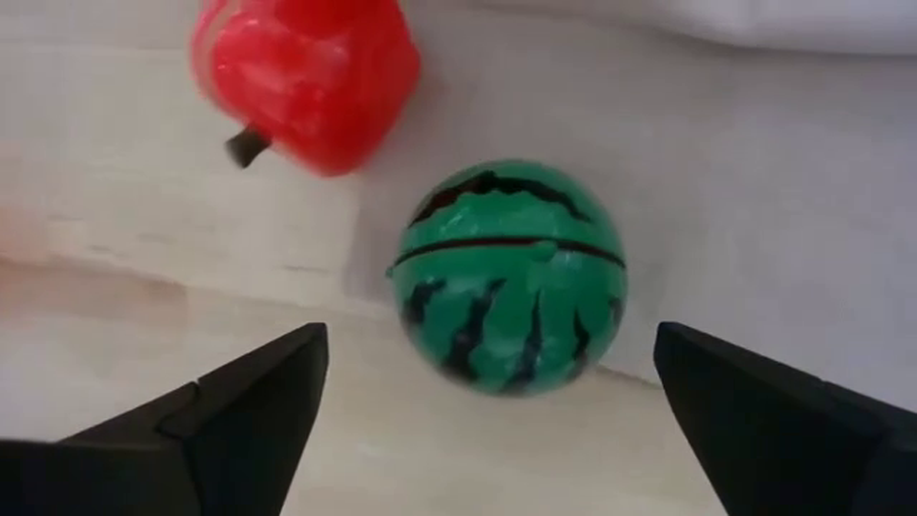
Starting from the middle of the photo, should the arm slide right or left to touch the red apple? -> left
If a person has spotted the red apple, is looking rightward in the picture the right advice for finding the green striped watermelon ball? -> yes
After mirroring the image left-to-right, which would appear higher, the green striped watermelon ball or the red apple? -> the red apple
